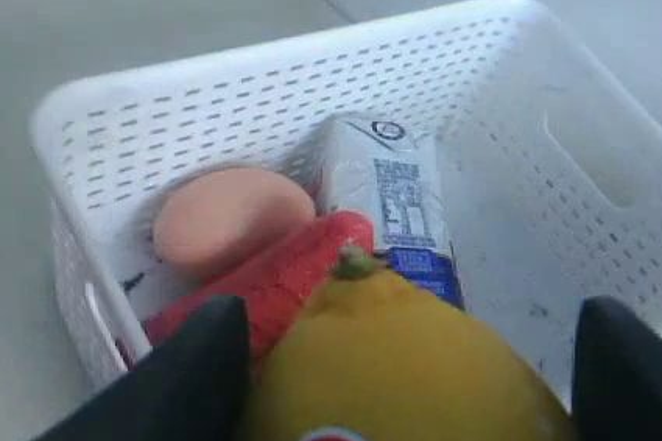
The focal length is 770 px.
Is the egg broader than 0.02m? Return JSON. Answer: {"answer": true}
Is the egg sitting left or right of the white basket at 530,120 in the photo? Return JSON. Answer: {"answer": "left"}
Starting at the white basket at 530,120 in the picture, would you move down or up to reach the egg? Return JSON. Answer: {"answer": "down"}
